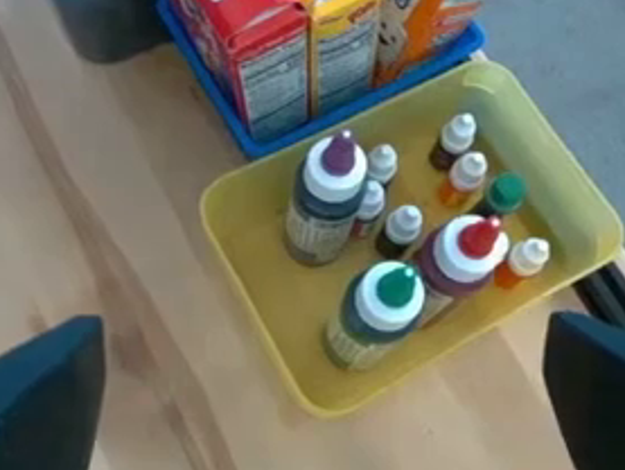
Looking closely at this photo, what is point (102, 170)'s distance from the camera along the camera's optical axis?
0.423 m

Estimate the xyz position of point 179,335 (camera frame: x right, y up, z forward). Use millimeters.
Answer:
(-72, -54, 395)

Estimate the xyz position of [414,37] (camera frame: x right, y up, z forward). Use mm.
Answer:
(54, 106, 398)

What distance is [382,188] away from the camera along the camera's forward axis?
1.302 ft

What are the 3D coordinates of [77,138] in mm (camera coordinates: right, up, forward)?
(-140, 57, 428)

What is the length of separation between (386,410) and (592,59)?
137.7 centimetres

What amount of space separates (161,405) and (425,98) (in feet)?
0.711

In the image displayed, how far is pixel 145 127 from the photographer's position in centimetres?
43.6

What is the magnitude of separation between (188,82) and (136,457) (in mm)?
223

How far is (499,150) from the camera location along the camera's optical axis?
43.1 centimetres

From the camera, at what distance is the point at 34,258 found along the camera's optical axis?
39.9cm

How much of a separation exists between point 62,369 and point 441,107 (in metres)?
0.362

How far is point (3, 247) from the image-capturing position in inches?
15.73

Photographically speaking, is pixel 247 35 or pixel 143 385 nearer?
pixel 247 35

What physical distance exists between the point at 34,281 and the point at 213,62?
6.05 inches

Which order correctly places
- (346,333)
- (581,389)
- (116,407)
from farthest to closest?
(116,407) > (346,333) > (581,389)

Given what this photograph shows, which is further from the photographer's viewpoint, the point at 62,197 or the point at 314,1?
the point at 62,197

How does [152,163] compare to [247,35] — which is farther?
[152,163]

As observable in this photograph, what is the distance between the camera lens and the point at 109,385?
0.380 m

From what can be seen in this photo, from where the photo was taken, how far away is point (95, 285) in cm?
39.9

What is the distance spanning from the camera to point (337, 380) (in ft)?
1.299

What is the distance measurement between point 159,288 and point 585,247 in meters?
0.229

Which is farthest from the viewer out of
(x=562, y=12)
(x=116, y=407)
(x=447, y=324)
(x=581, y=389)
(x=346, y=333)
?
(x=562, y=12)
